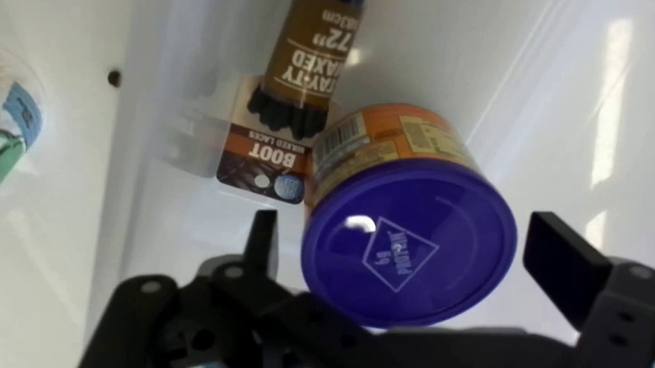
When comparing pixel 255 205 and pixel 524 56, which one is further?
pixel 255 205

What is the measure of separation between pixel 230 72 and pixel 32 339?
259mm

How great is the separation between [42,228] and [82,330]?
0.298 ft

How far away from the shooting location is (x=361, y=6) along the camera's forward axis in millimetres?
192

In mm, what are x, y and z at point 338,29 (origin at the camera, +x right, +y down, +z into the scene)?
(5, -65, 193)

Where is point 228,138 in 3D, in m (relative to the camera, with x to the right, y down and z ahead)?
(-0.052, -0.024, 0.241)

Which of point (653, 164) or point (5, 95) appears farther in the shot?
point (653, 164)

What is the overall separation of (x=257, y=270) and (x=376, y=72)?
0.469 ft

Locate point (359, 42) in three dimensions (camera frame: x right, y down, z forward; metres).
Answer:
(0.015, -0.068, 0.221)

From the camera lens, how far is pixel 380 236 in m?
0.202

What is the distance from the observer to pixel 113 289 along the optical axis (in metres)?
0.305

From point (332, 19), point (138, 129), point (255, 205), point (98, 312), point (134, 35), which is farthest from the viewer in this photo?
point (98, 312)

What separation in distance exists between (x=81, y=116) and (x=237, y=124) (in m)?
0.083

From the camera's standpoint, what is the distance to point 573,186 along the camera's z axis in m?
0.267

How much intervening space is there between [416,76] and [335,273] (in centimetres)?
10.5

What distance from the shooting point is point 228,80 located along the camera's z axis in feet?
0.752

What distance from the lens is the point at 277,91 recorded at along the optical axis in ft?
0.688

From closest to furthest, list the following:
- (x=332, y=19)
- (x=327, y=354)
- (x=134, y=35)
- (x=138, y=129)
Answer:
(x=327, y=354), (x=332, y=19), (x=134, y=35), (x=138, y=129)

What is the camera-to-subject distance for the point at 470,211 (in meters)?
0.195

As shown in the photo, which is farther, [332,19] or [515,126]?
[515,126]

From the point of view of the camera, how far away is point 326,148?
22.8 centimetres

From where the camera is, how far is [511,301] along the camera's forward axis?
314 mm

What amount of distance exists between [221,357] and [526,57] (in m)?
0.198
